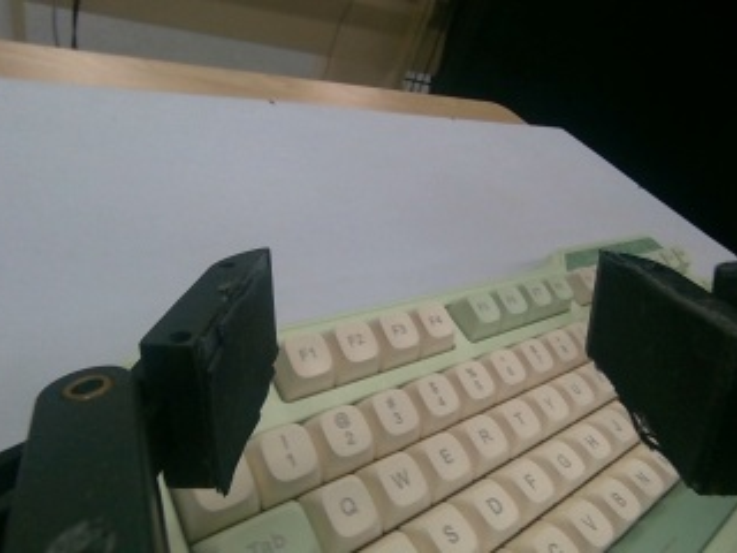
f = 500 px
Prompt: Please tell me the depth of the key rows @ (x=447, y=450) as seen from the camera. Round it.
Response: About 6 inches

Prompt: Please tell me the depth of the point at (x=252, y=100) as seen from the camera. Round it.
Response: About 15 inches

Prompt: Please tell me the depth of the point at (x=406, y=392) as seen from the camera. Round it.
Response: About 6 inches

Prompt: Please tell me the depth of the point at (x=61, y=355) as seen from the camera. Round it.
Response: About 7 inches

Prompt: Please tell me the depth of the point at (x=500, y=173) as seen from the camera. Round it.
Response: About 17 inches

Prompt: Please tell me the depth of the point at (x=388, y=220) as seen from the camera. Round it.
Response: About 12 inches

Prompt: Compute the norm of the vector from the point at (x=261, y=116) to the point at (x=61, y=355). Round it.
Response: About 9 inches

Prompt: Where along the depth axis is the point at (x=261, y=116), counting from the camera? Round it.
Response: About 14 inches

